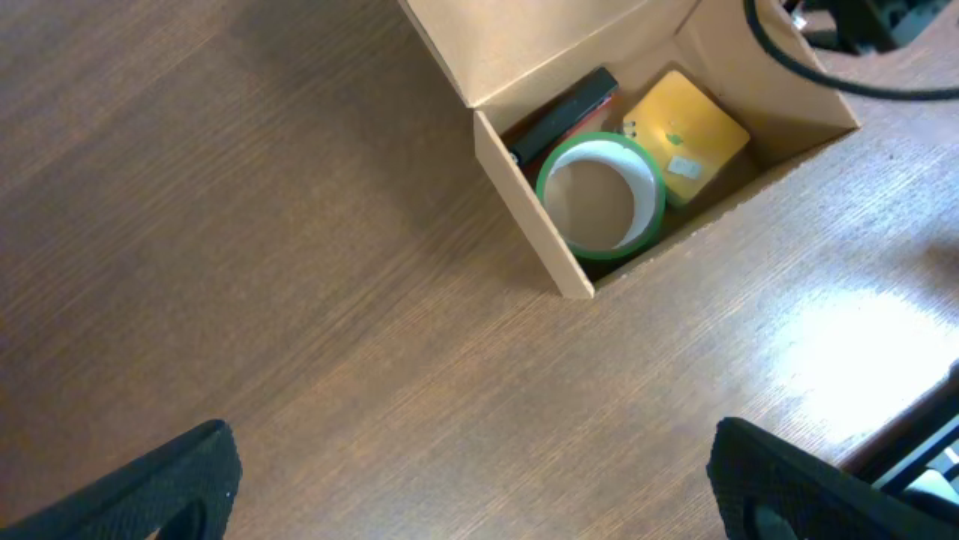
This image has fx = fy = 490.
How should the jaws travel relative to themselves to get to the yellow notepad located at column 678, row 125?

Right by 14.8 centimetres, up by 1.0 centimetres, forward by 30.4 centimetres

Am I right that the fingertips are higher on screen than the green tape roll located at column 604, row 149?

No

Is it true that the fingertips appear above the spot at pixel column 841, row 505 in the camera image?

Yes

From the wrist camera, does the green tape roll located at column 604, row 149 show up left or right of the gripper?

Right

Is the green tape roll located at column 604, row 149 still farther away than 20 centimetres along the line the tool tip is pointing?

Yes

